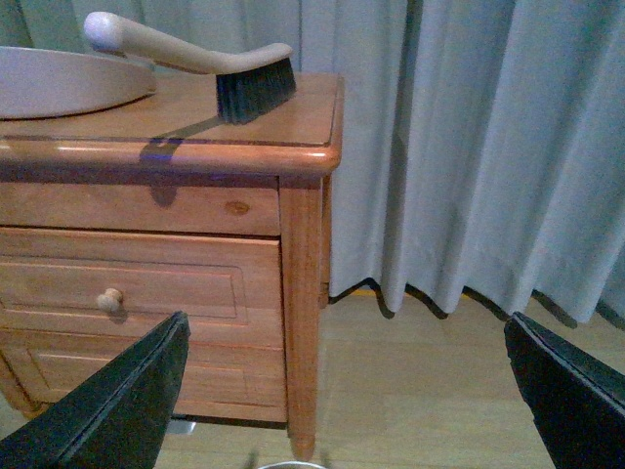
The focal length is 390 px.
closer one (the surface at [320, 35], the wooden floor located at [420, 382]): the surface at [320, 35]
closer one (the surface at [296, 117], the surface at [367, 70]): the surface at [296, 117]
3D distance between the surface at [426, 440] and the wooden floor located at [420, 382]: 12.7 cm
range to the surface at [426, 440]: 65.3 cm
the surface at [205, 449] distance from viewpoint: 60.1 cm
